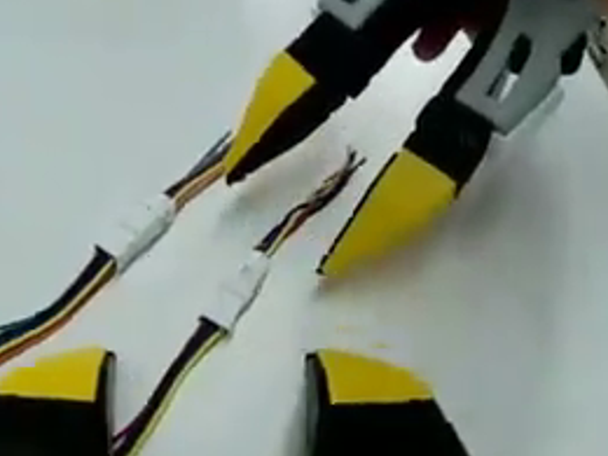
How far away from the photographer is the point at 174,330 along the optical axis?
0.493 feet

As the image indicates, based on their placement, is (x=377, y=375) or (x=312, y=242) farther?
(x=312, y=242)

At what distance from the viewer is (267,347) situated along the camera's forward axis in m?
0.152

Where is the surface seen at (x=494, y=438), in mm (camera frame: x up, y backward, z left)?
(-66, -134, -60)

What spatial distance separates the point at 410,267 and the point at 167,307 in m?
0.088

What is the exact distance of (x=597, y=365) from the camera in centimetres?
15.4

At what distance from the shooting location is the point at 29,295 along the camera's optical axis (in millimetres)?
148

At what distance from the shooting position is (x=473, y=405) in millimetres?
142

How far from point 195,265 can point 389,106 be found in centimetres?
15.3

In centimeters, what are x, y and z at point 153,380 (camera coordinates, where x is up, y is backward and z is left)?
(-4.6, -13.7, 4.2)

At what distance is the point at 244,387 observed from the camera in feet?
0.460

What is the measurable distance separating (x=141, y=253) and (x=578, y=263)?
0.179m

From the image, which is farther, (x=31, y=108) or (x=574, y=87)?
(x=574, y=87)

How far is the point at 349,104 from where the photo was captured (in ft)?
0.868

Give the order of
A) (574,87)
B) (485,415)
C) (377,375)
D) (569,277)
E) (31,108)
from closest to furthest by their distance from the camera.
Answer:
(377,375)
(485,415)
(569,277)
(31,108)
(574,87)

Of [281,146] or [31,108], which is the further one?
[31,108]

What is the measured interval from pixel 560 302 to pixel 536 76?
0.087 m

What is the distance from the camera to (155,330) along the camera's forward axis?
149mm

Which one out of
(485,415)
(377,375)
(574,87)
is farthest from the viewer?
(574,87)

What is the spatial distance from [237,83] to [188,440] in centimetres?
20.2

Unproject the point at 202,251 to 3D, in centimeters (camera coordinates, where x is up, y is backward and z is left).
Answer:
(-0.9, -17.6, 3.6)

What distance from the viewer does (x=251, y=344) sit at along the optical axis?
151 mm

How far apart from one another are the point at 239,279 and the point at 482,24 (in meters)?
0.134
